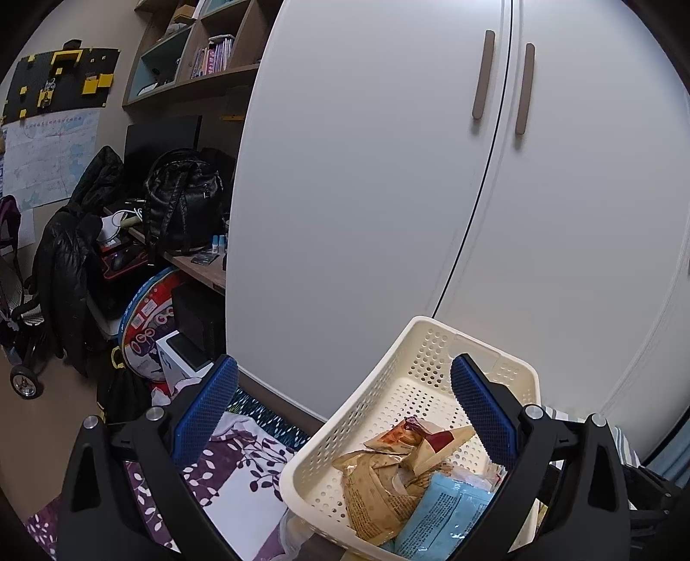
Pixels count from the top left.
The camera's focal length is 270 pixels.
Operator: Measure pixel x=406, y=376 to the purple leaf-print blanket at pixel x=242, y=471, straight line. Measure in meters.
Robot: Approximately 0.46m
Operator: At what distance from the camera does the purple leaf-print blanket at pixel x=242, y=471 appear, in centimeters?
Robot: Approximately 48cm
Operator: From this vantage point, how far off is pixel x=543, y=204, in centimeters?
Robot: Approximately 27cm
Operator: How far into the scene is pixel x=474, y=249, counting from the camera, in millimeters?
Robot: Approximately 339mm
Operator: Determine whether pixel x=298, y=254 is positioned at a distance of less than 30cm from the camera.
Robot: No
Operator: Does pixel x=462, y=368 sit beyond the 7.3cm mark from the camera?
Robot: Yes
